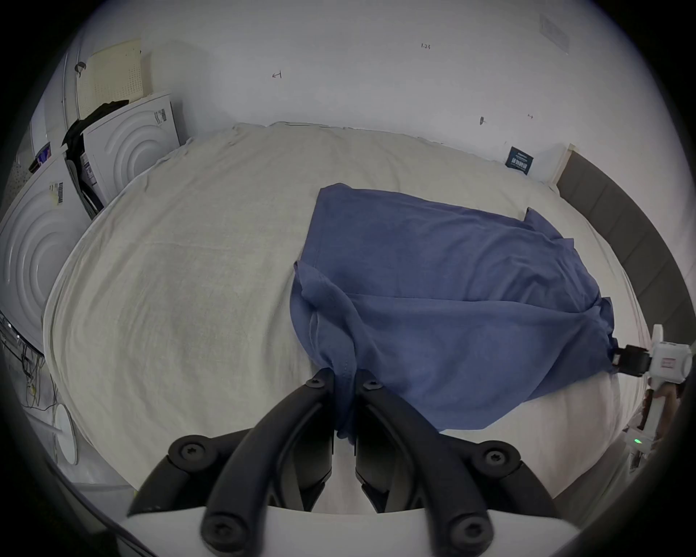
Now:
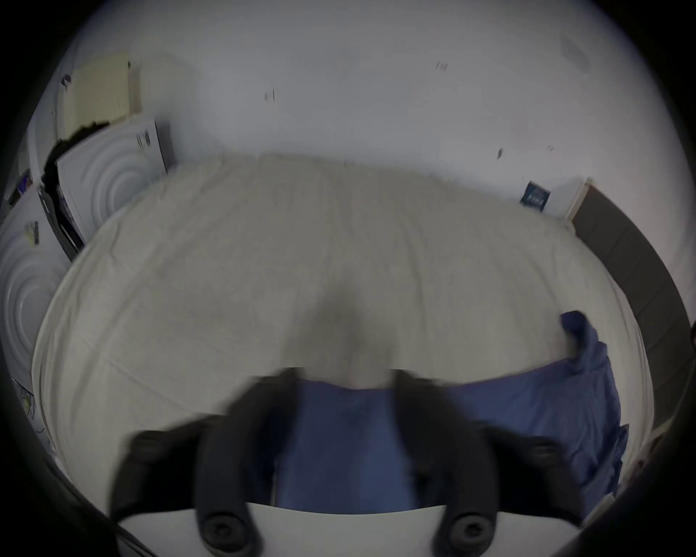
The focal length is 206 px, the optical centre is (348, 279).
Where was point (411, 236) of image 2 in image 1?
[397, 163]
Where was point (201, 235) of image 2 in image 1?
[235, 165]
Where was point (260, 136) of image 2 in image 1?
[268, 110]
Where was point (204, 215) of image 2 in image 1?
[234, 156]
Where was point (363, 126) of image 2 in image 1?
[359, 99]
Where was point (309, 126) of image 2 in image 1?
[313, 100]
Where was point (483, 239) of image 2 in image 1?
[458, 172]
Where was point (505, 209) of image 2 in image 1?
[485, 163]
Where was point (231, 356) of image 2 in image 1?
[268, 211]
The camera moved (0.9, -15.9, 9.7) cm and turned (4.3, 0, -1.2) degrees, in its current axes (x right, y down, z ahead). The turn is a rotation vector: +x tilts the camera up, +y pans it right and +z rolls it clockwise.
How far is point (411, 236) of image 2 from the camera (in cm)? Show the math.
Match in image 1: (397, 163)
Lens distortion: too large to triangulate
Depth ≈ 34.8 cm
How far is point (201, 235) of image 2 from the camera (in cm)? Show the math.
Match in image 1: (235, 165)
Lens distortion: too large to triangulate
Depth ≈ 30.4 cm
